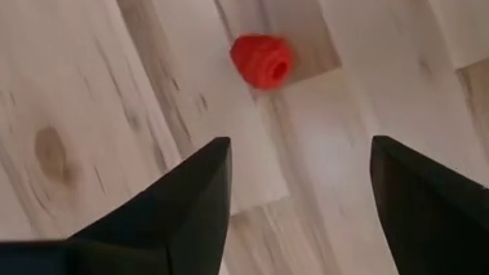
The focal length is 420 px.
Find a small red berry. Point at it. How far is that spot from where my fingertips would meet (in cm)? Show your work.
Where the fingertips would meet: at (308, 153), depth ≈ 10.9 cm
Small red berry: at (261, 61), depth ≈ 17.2 cm
Forward = object depth - fingertip depth = 17.2 - 10.9 = 6.3 cm
Right of the fingertips ≈ -1.3 cm
Down from the fingertips ≈ -2.7 cm
Straight-line distance = √(forward² + right² + down²) = √(6.3² + (-1.3)² + (-2.7)²) = 7.0 cm
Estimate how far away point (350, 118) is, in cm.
19.0
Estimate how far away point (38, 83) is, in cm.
21.1
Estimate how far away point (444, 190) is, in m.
0.073
